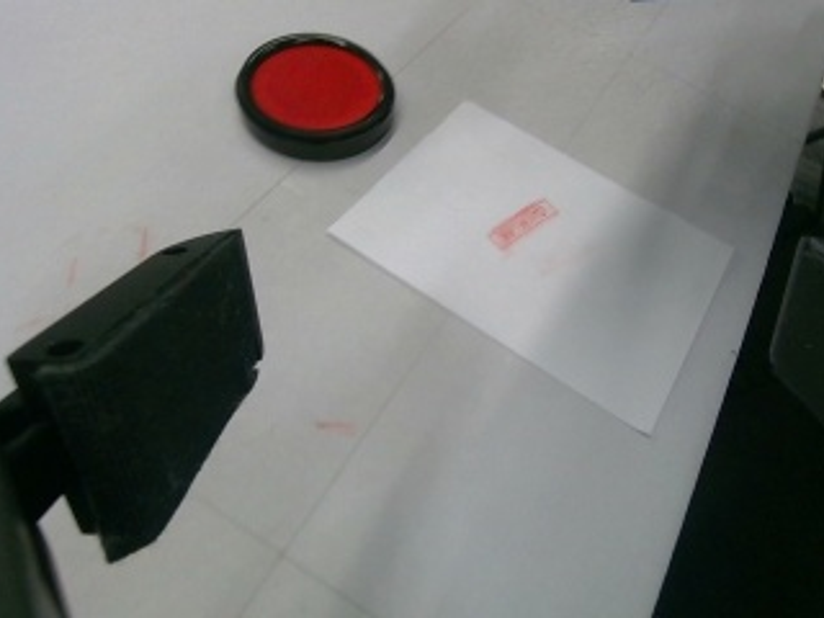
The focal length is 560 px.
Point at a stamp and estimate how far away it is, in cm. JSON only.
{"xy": [536, 212], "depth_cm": 24.9}
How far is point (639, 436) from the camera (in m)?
0.205
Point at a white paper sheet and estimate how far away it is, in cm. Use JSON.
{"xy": [575, 271], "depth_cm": 23.7}
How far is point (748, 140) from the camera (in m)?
0.298
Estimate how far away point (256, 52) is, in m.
0.249
